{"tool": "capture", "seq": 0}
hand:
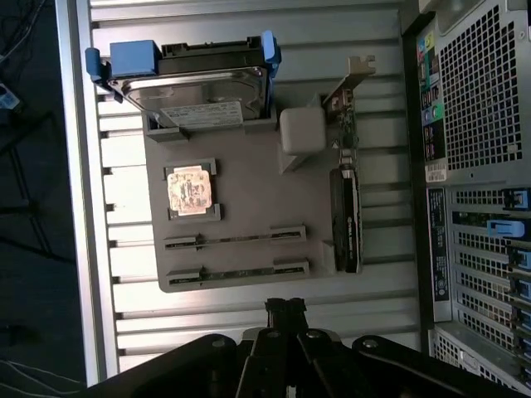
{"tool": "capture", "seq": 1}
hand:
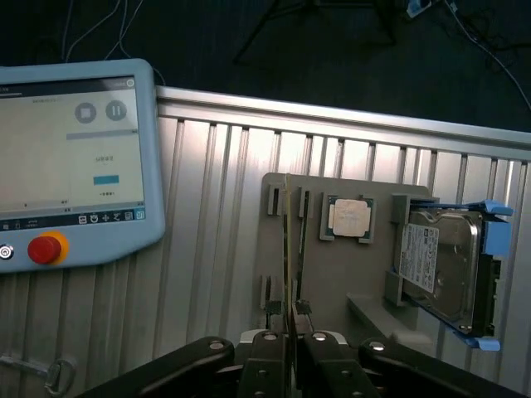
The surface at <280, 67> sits 118.6 cm from the camera.
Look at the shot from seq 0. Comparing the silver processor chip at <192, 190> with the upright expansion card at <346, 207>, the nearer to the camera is the upright expansion card.
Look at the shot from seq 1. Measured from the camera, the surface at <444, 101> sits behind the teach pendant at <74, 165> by 84.6 cm.
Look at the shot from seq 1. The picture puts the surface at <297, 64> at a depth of 118.8 cm.
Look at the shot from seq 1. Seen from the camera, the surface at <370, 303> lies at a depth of 37.4 cm.
